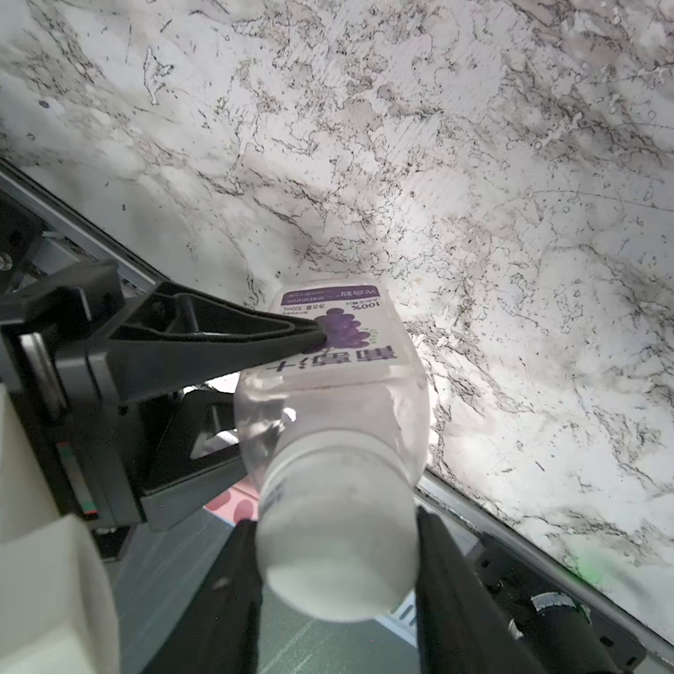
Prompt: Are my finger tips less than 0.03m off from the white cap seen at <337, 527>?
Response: Yes.

